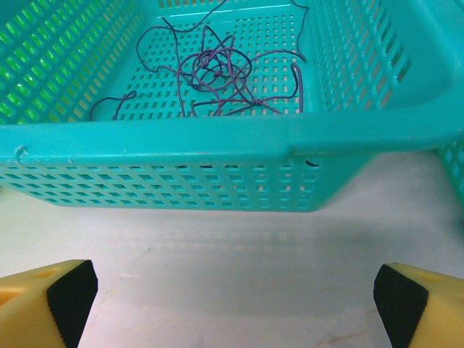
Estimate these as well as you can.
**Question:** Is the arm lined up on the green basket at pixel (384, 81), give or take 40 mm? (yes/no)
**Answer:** no

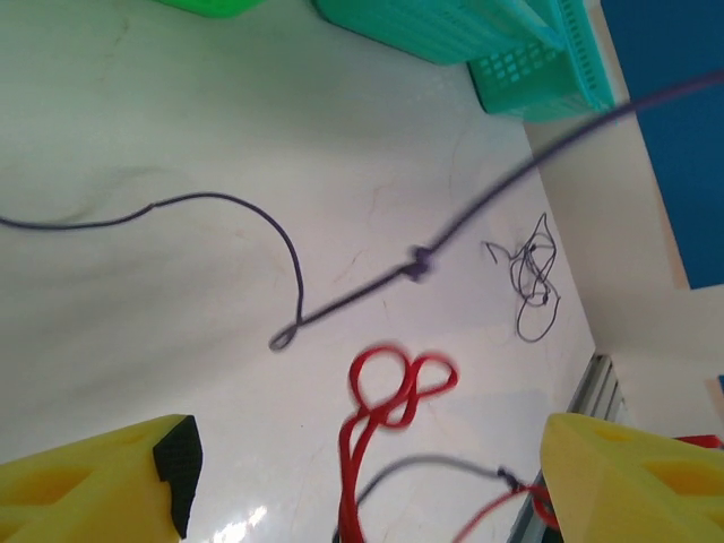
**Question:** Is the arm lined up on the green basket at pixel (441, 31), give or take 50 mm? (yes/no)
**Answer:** no

